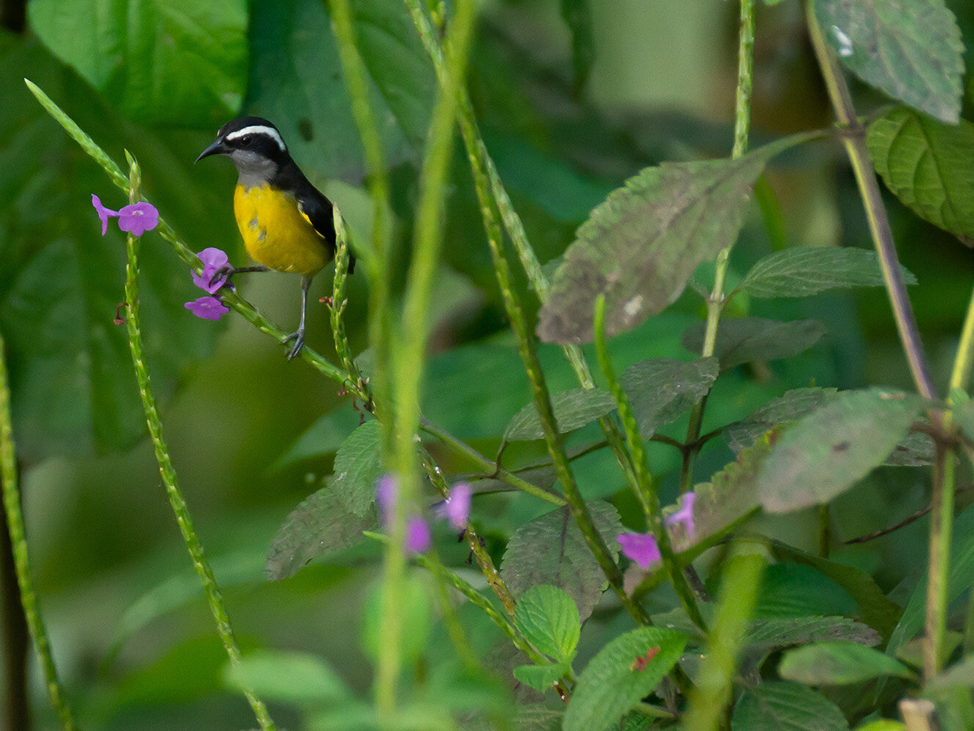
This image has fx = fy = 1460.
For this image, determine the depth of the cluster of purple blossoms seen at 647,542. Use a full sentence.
The camera sees the cluster of purple blossoms seen at 647,542 at a depth of 456 millimeters.

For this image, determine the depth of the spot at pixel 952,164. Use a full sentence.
The camera sees the spot at pixel 952,164 at a depth of 487 millimeters.

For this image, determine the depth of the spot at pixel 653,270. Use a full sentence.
The camera sees the spot at pixel 653,270 at a depth of 425 millimeters.

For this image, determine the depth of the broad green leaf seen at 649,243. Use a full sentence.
The camera sees the broad green leaf seen at 649,243 at a depth of 431 millimeters.

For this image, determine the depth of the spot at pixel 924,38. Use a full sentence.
The camera sees the spot at pixel 924,38 at a depth of 441 millimeters.

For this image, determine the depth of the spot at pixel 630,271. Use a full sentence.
The camera sees the spot at pixel 630,271 at a depth of 426 millimeters.

